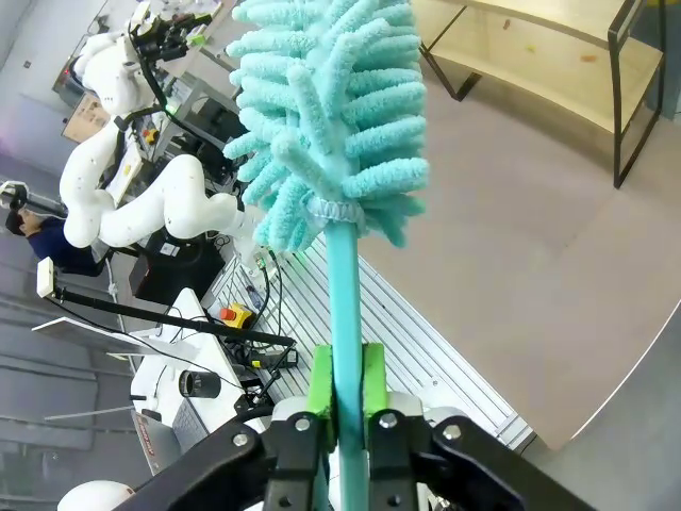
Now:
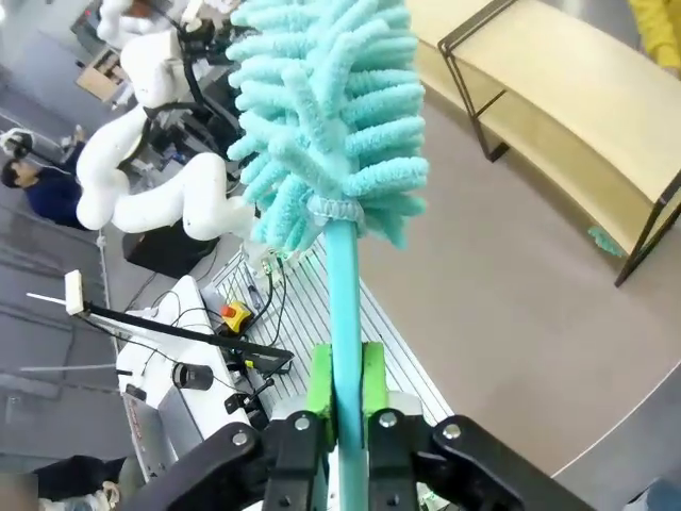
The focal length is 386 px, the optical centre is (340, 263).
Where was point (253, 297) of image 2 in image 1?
[252, 297]
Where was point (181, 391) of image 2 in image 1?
[190, 401]
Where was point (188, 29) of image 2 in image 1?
[140, 32]
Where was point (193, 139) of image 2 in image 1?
hidden
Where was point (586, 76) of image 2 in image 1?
out of view
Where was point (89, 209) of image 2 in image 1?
[75, 226]
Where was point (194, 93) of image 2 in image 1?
[155, 91]
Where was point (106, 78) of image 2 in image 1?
[91, 123]
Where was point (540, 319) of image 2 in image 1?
[541, 240]
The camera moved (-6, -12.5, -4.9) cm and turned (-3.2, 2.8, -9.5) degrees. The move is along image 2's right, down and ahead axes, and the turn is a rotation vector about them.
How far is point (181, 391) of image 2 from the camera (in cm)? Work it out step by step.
In image 1: (190, 401)
Lens distortion: too large to triangulate
Estimated depth ≈ 115.8 cm
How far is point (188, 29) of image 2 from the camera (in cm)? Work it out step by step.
In image 1: (140, 32)
Lens distortion: too large to triangulate
Estimated depth ≈ 67.6 cm
